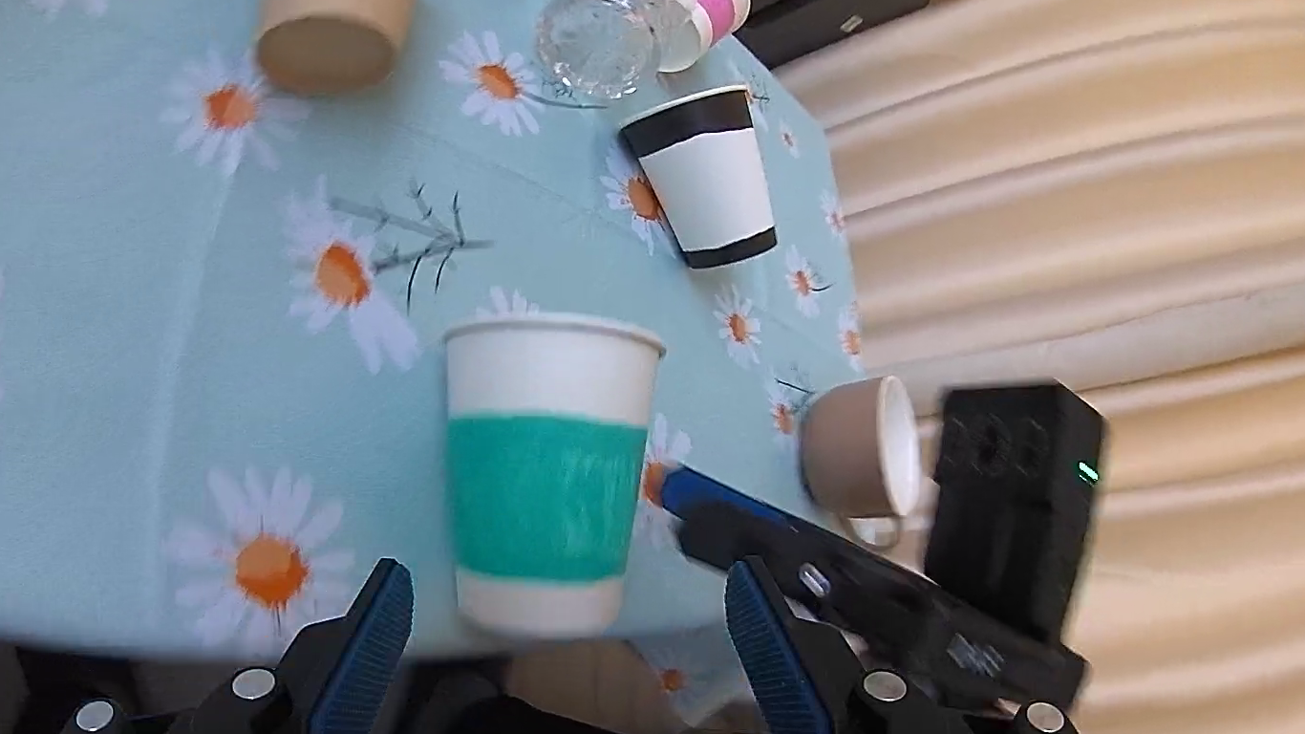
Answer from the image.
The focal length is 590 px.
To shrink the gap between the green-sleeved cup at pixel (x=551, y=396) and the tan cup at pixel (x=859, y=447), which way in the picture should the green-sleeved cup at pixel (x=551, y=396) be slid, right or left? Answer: right
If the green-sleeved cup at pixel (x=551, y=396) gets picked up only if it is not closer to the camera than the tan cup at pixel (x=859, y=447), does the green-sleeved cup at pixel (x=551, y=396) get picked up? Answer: no
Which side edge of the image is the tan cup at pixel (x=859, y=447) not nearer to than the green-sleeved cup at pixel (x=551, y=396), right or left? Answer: left
